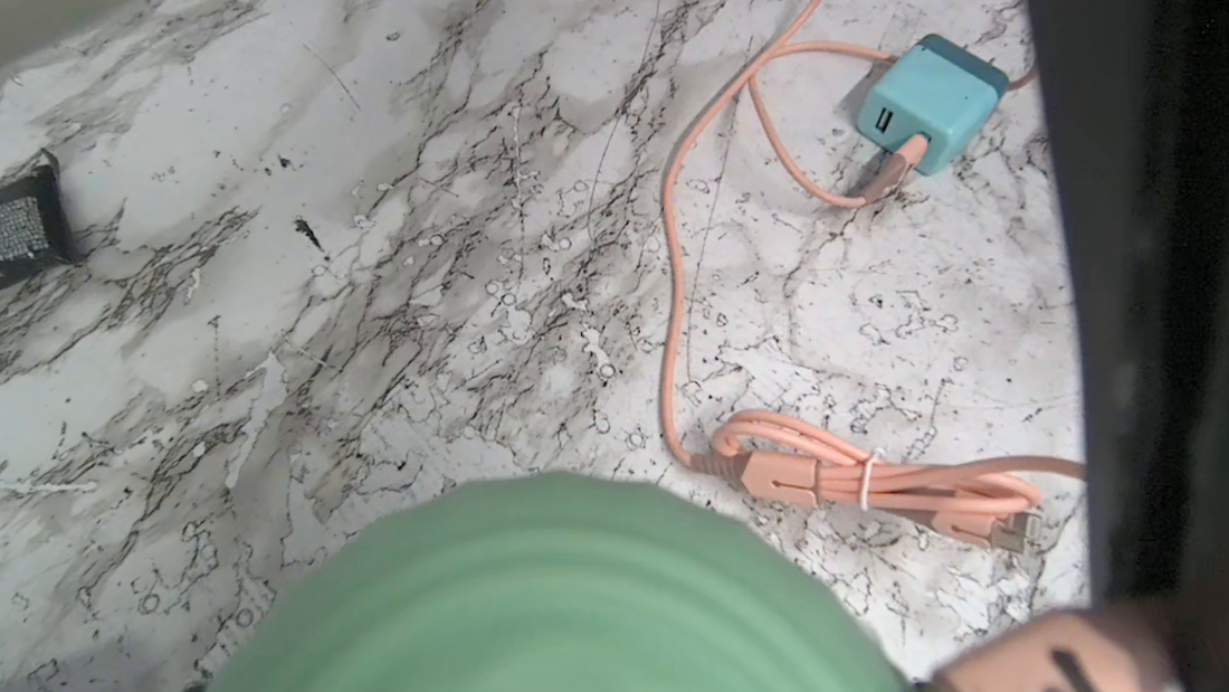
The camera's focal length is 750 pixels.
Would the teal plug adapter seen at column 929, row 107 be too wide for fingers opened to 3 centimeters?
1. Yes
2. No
1

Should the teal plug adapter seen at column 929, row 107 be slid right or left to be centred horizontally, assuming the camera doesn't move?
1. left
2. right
1

